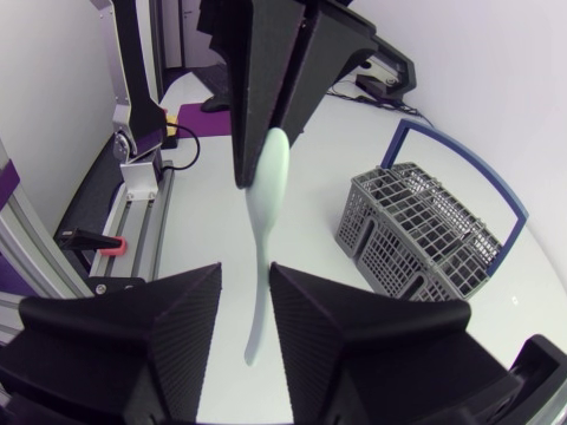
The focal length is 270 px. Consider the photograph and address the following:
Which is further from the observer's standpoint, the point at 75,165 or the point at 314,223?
the point at 75,165

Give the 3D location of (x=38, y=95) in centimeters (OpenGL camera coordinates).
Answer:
(-138.3, 67.0, -94.0)

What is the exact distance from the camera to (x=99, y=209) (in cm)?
145.4

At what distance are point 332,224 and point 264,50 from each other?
394 millimetres

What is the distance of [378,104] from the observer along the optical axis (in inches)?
37.07

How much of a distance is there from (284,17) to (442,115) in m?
0.996

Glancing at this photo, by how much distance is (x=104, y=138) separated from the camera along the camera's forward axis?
6.181 ft

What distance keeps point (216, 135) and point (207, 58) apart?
401.9cm

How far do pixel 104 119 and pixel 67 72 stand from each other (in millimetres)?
682

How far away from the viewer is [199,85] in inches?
38.12

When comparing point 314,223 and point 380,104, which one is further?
point 380,104

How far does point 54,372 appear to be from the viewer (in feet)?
0.095

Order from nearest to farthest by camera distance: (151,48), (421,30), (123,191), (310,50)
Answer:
1. (310,50)
2. (123,191)
3. (421,30)
4. (151,48)

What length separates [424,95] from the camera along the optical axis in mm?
893

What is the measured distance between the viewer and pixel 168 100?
0.823m

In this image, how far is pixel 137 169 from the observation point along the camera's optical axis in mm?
380

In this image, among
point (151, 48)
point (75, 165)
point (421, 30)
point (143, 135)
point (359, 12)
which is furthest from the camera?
point (151, 48)

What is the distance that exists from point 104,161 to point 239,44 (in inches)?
91.24

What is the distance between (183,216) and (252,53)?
396 mm

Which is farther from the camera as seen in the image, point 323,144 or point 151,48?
point 151,48

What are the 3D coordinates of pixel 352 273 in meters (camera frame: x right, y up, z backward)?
(0.105, -0.091, -0.388)

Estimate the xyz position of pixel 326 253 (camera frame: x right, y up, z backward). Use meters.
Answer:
(0.068, -0.063, -0.412)

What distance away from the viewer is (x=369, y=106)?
932 millimetres
